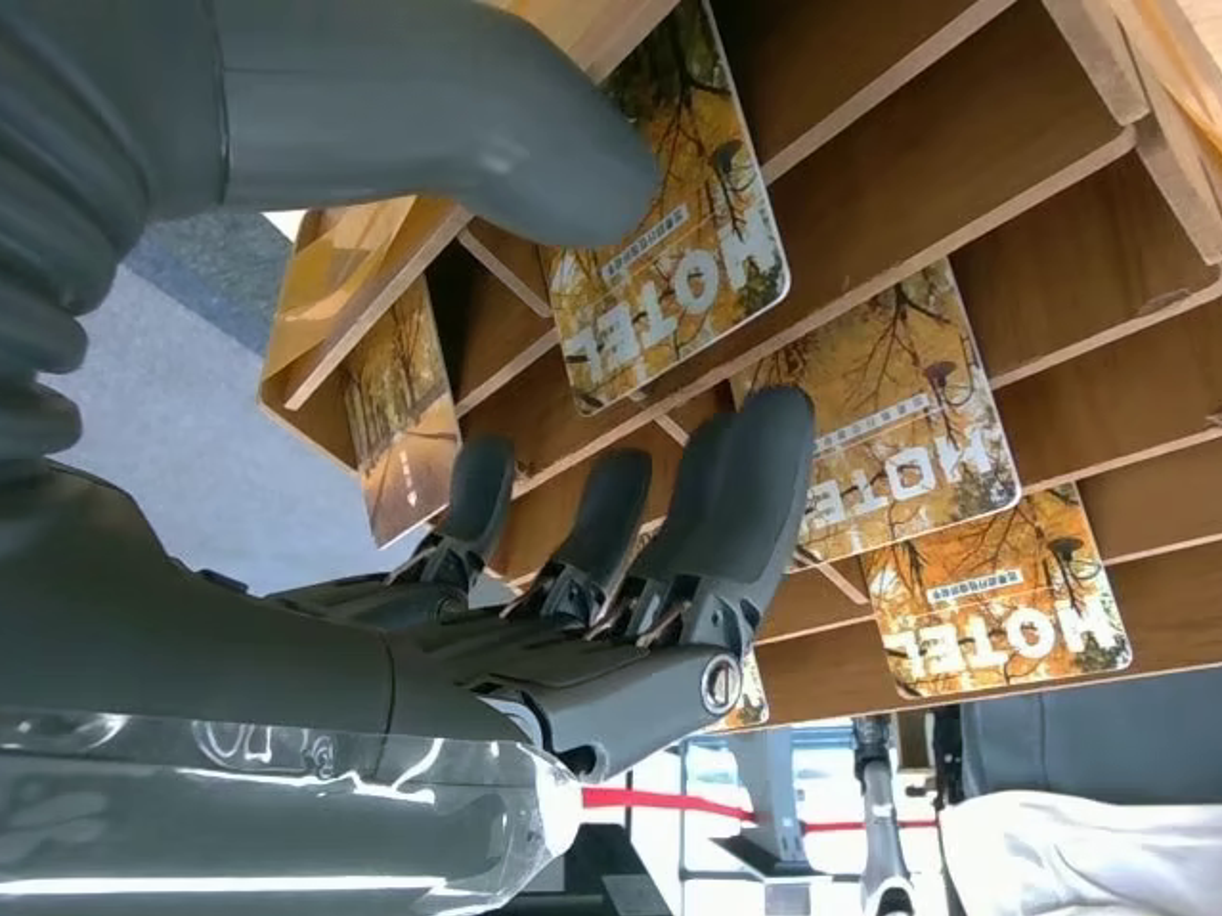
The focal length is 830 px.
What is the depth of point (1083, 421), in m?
0.154
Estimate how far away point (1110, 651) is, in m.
0.169
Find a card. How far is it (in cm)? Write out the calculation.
Pixel: (991, 591)
Opposite edges: (884, 643), (1105, 573)
Span in pixels = √((1105 - 884)² + (643 - 573)²) = 232 px
True span ≈ 5.3 cm
Distance from the camera = focal length × true span / span in pixels = 830 × 5.3 / 232 = 19.0 cm
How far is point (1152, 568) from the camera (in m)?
0.187
